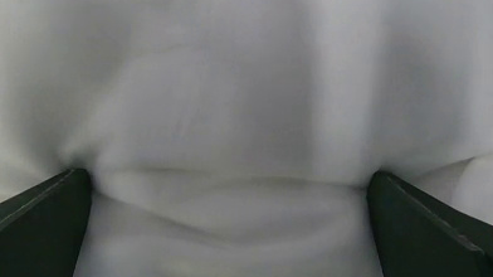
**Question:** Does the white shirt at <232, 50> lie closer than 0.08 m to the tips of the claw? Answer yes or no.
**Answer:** yes

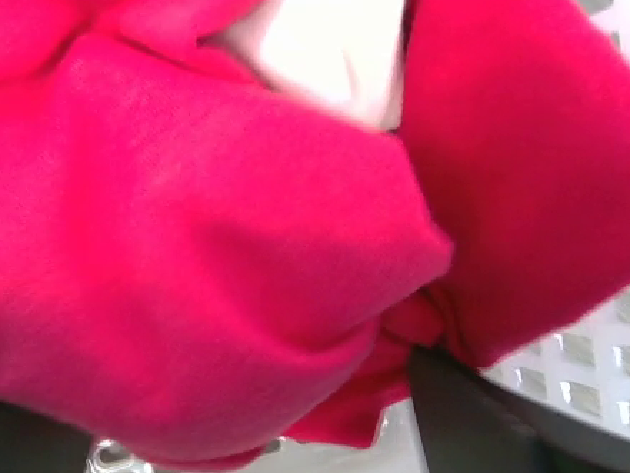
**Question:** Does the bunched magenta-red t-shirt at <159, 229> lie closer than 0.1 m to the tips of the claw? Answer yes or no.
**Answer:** yes

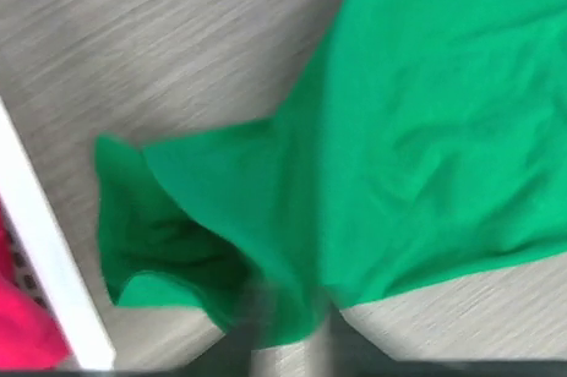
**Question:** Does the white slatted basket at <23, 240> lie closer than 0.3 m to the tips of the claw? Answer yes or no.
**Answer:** yes

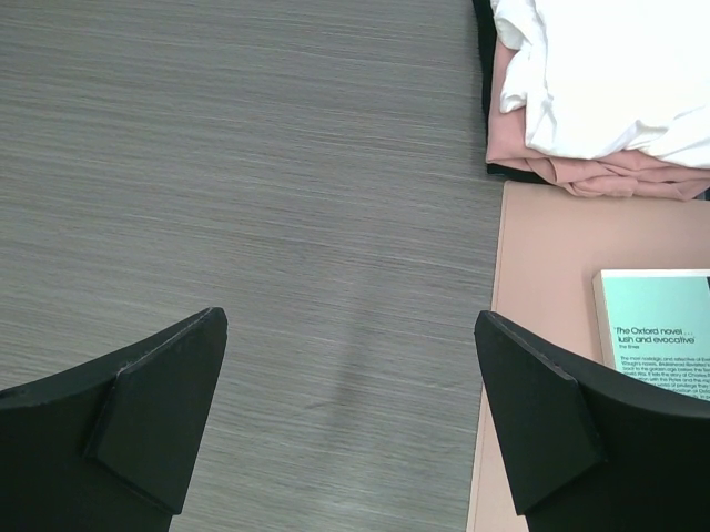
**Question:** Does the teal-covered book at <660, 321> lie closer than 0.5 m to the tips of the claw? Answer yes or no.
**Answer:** yes

